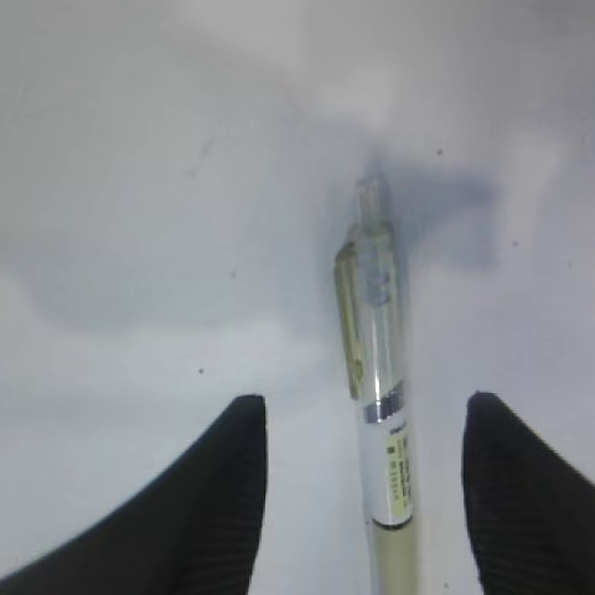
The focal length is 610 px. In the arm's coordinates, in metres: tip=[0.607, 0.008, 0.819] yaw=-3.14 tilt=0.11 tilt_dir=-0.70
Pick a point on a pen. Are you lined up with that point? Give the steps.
Pen: pixel (366, 263)
Where the gripper would land: (375, 362)
Error right in the image ≈ -0.002 m
Error up in the image ≈ 0.026 m
Image right, in the arm's axes = (cos(yaw), sin(yaw)) = (cos(-3.14), sin(-3.14)) = (-1.000, -0.002)
Image up, in the arm's axes = (-sin(yaw), cos(yaw)) = (0.002, -1.000)
Move = error right · image right + error up · image up = -0.002 · (-1.000, -0.002) + 0.026 · (0.002, -1.000) = (0.002, -0.026) m
Goal = tip + move = (0.607, 0.008) + (0.002, -0.026) = (0.609, -0.018) m
Distance to move = √(0.002² + (-0.026)²) = 0.026 m
Lined up (within 0.02 m)? 0.026 ≥ 0.02, so no
